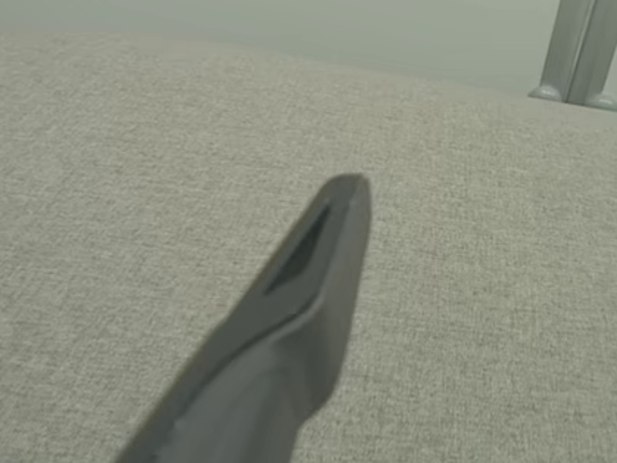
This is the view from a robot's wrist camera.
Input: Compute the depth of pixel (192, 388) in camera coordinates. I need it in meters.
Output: 0.074 m or so.
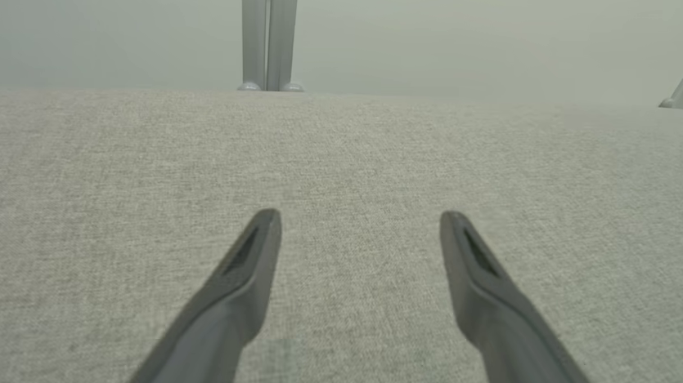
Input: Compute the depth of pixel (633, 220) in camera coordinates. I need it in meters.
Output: 0.215 m or so.
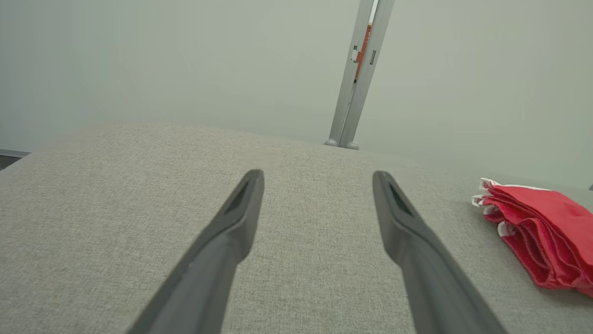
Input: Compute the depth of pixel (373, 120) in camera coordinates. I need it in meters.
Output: 0.770 m or so.
